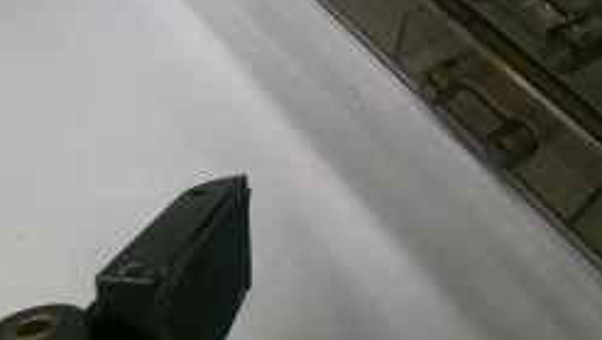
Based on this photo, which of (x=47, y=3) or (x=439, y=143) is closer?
(x=439, y=143)

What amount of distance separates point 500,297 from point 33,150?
0.413 feet

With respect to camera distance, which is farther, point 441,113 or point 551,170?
point 441,113

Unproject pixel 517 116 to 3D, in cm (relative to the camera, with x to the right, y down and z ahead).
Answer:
(5.5, -1.4, 12.8)

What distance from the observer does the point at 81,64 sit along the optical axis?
16.7 centimetres

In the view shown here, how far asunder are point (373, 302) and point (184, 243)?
67 millimetres

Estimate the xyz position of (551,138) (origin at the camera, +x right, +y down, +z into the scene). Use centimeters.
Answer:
(6.1, -0.8, 12.2)

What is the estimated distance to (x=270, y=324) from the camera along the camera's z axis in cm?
12.4

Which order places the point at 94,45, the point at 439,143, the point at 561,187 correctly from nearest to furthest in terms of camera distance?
the point at 561,187, the point at 439,143, the point at 94,45

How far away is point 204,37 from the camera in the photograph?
0.569 feet

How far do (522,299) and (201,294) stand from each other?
0.087m

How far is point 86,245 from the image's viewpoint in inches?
5.31

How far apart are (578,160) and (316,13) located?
100mm

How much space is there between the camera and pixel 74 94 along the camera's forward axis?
161 millimetres

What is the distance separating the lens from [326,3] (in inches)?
7.04

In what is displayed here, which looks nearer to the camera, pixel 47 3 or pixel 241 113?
pixel 241 113

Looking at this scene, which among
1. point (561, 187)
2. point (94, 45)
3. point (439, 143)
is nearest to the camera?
point (561, 187)

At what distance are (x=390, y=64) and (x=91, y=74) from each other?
3.47 inches

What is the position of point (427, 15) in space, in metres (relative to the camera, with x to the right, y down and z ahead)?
(0.034, -0.042, 0.140)

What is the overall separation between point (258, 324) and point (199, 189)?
0.048m

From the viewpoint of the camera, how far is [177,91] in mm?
161

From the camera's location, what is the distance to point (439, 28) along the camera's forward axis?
0.138 metres

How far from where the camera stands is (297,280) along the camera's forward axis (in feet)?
0.424
